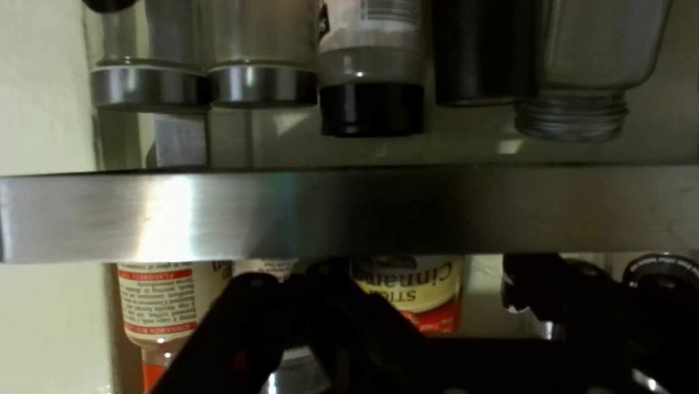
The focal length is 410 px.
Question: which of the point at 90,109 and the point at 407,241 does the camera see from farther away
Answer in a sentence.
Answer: Between the point at 90,109 and the point at 407,241, the greater distance from the camera belongs to the point at 90,109.

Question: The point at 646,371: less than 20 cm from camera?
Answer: yep

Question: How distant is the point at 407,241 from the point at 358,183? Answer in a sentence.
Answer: A straight line from the point at 358,183 to the point at 407,241 would be 2.1 cm long.

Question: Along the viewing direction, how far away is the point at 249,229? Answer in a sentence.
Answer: In camera coordinates, the point at 249,229 has a depth of 11.2 cm.

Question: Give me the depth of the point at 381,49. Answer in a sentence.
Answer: Looking through the camera, the point at 381,49 is about 14.6 cm away.

